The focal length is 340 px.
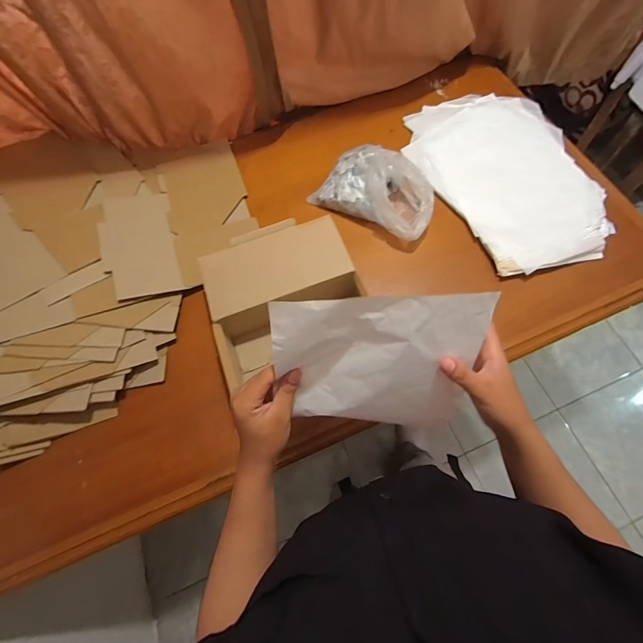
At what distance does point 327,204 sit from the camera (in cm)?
75.6

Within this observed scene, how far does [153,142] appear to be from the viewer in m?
0.86

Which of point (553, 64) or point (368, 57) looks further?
point (553, 64)

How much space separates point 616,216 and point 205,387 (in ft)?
3.04

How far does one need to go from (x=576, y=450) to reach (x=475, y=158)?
45.80 inches

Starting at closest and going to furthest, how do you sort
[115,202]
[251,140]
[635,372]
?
[115,202] → [251,140] → [635,372]

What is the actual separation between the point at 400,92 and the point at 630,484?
1.53 m

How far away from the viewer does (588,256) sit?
0.67 meters

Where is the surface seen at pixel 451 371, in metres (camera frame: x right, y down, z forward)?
(0.128, 0.048, 0.330)

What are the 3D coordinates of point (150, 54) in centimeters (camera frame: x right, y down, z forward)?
(-31.8, -49.8, 61.9)

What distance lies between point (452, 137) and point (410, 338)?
0.70 meters

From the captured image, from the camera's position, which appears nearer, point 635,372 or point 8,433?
point 8,433

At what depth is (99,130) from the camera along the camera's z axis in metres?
0.80

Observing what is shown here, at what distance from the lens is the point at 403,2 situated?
2.176 ft

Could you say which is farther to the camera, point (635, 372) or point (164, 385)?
point (635, 372)

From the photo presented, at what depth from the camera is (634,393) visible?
130.8 cm

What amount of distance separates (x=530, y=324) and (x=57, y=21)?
1.00 meters

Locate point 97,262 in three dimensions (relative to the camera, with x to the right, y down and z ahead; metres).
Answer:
(-0.455, -0.121, 0.696)

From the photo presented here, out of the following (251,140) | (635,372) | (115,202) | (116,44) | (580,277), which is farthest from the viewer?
(635,372)

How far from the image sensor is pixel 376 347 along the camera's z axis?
32.6 centimetres

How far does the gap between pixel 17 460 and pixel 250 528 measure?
0.57 metres

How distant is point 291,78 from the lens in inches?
30.24

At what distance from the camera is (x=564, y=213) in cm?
69.5
